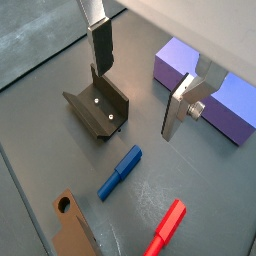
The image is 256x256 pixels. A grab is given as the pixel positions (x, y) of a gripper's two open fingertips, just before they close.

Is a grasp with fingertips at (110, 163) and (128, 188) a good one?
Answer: Yes

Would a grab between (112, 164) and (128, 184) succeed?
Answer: Yes

